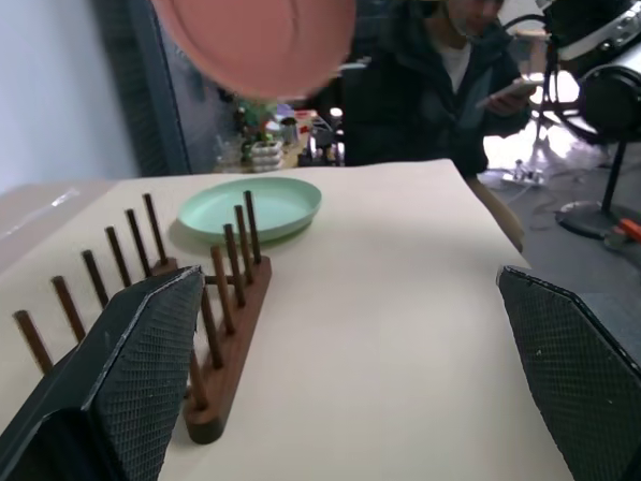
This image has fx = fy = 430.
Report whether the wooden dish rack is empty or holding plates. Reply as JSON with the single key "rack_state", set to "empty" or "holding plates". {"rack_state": "empty"}
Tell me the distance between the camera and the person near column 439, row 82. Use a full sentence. The z-distance from the camera to the person near column 439, row 82 is 1100mm.
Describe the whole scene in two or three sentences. A pale table holds a brown wooden rack with upright pegs and a mint-green plate, while a pink plate appears at the top of the view. Two dark, textured gripper fingers frame the lower part of the picture. Behind the table, a person in a dark jacket is holding a phone-like device in a cluttered room.
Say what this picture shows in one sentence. The picture shows a gripper's view of a light-coloured table with a wooden peg rack and a green plate, a pink plate above, and a person in a dark jacket in the background.
